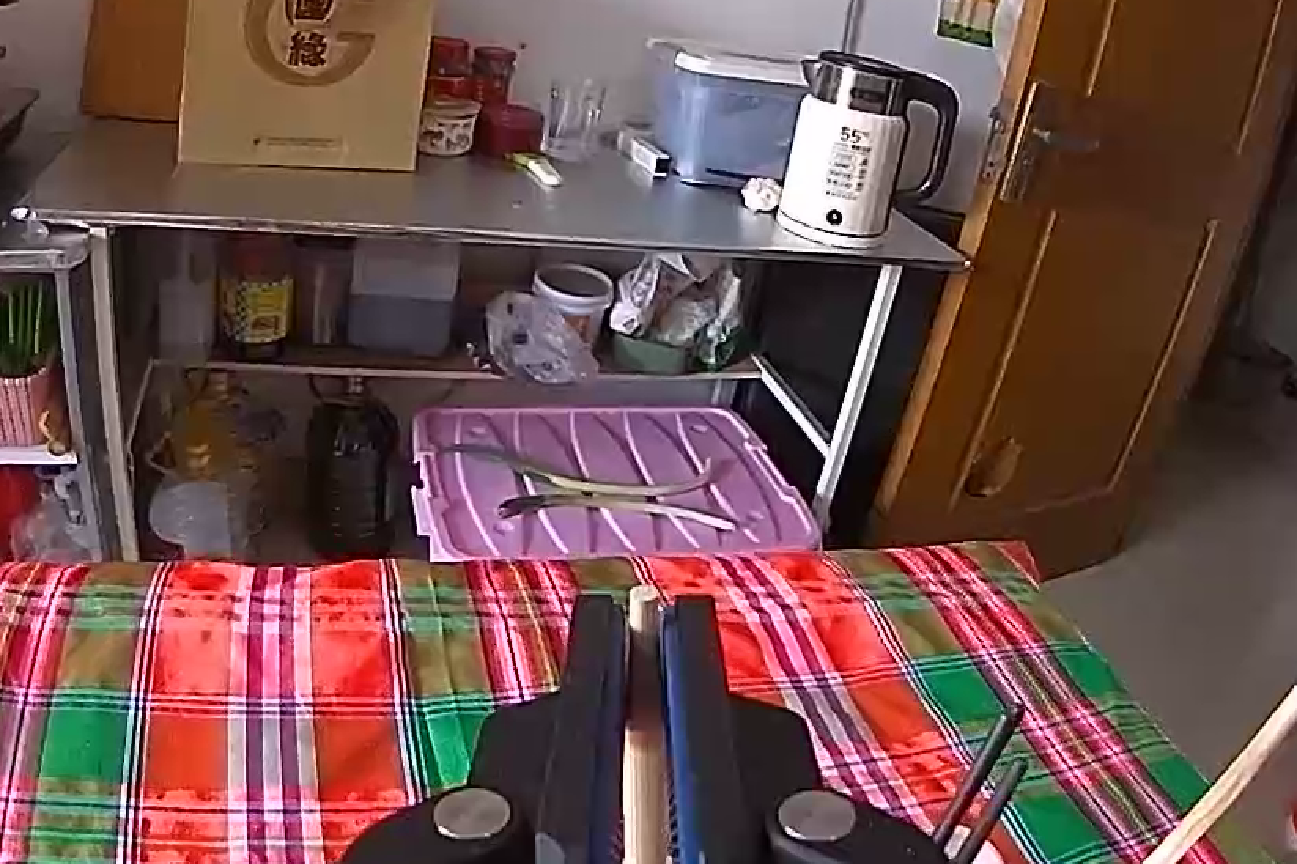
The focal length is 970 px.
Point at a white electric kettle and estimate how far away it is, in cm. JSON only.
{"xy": [849, 140], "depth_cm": 117.4}
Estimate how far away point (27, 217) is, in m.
0.882
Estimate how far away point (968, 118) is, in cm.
163.2
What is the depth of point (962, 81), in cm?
169.6
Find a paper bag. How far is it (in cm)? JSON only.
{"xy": [307, 13], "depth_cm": 105.4}
